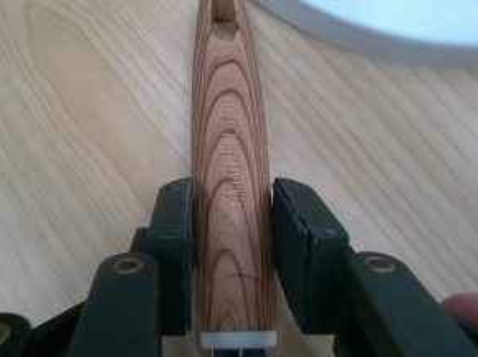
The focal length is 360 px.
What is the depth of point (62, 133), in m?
0.13
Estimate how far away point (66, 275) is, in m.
0.11
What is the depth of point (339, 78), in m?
0.13
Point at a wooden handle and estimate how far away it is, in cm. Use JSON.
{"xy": [235, 285], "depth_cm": 8.4}
